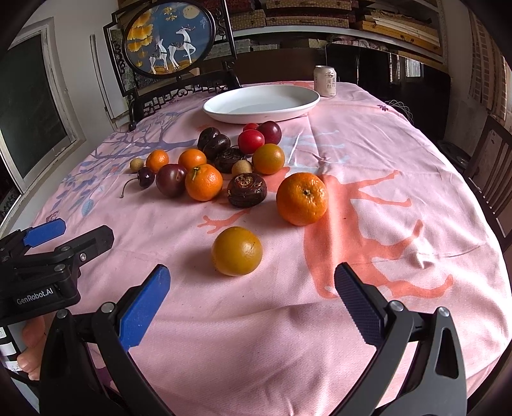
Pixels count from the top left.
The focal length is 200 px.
| the orange seen at (301, 197) grasp width | 4.5cm. |
| farthest of the orange seen at (301, 197) and the white plate | The white plate. |
